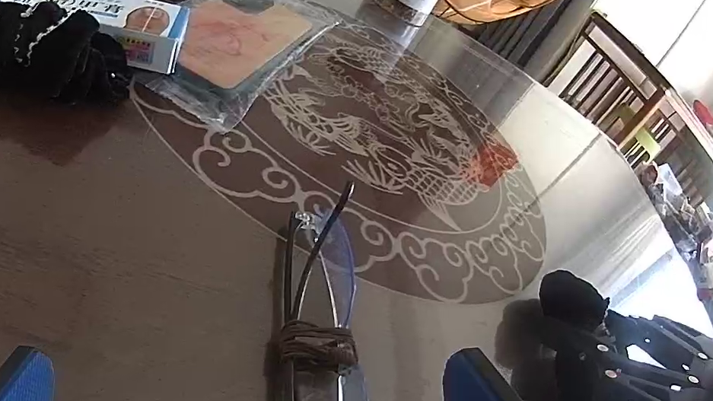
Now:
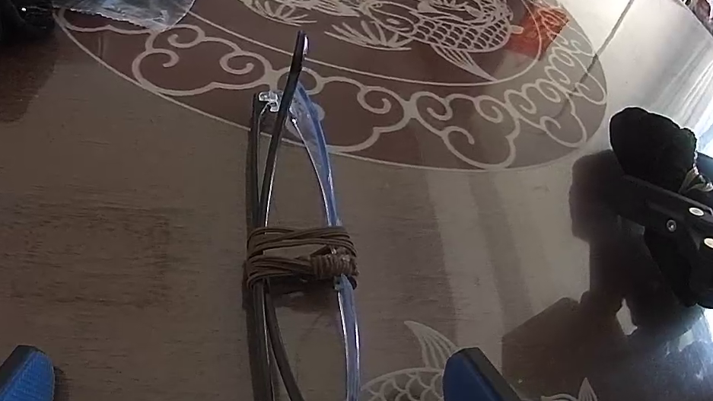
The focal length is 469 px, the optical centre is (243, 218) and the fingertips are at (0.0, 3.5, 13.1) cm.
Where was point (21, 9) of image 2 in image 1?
[111, 74]
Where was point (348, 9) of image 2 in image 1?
[360, 148]
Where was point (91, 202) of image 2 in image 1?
[155, 267]
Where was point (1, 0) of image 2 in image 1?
[98, 60]
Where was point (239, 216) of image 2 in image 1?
[267, 305]
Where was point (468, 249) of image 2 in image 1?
[424, 359]
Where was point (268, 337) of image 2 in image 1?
[294, 399]
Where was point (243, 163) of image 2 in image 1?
[273, 264]
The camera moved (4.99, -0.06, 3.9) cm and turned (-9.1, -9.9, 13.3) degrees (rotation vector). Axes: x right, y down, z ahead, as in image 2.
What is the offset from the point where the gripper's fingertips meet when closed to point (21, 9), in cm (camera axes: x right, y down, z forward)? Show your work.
Match in image 1: (111, 74)
Lens distortion: too large to triangulate
Estimated depth ≈ 17.3 cm
Right of the camera ≈ -9.6 cm
Down from the camera ≈ -9.1 cm
Offset = (right, down, depth) - fingertips = (-9.6, -9.1, 17.3) - (0.0, 3.5, 13.1) = (-9.6, -12.6, 4.2) cm
Is that point where the fingertips would close? no
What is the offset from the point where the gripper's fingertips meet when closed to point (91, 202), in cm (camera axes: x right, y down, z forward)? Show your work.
Match in image 1: (155, 267)
Lens distortion: small
With the camera's turn undone = (155, 267) rotated by (9.1, 9.9, -13.3) degrees = (242, 202)
Disparity in x = 242 - 91 = 151 px
Pixels from centre = 242 - 243 = -1 px
Depth = (focal length · move right - pixels from centre · move ahead) / disparity = (469 · 4.99 - (-1) · 3.9) / 151 = (2340.31 - (-3.9)) / 151 = 2344.21 / 151 = 15.5 cm
Right of the camera ≈ -5.2 cm
Down from the camera ≈ -0.6 cm
Offset = (right, down, depth) - fingertips = (-5.2, -0.6, 15.5) - (0.0, 3.5, 13.1) = (-5.2, -4.1, 2.4) cm
Is that point where the fingertips would close? no
